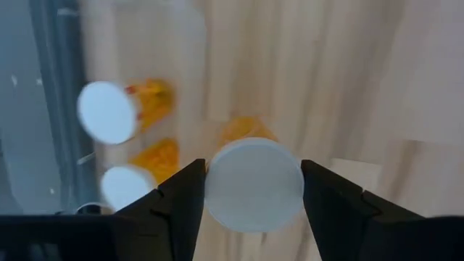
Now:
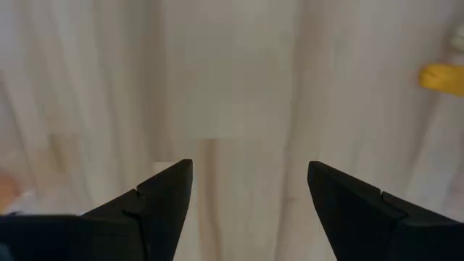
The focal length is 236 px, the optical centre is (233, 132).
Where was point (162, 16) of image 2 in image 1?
out of view
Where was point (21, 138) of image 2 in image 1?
[210, 108]
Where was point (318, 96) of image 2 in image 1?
out of view
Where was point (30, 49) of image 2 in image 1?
[253, 17]
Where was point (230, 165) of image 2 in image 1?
[436, 175]
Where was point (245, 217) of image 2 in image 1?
hidden
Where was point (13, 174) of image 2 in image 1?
[189, 144]
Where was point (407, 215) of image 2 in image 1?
on the gripper
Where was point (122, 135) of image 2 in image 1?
[317, 119]
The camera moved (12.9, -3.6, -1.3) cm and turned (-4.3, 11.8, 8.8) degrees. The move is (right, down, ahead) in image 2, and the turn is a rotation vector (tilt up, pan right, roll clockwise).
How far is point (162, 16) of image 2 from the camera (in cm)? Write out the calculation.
Same point in image 1: out of view, so can't triangulate
Depth by eye: about 18.3 cm
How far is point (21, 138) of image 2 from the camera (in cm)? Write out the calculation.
Same point in image 1: (210, 108)
Lens distortion: small
Corrected for the turn = (210, 108) rotated by (4.3, -11.8, -8.8) degrees = (154, 96)
Disparity in x = 154 - 21 = 133 px
Pixels from centre = 154 - 233 = -79 px
Depth = (focal length * move right - pixels from centre * move ahead) / disparity = (236 * 12.9 - (-79) * (-1.3)) / 133 = (3044.4 - 102.7) / 133 = 2941.7 / 133 = 22.1 cm
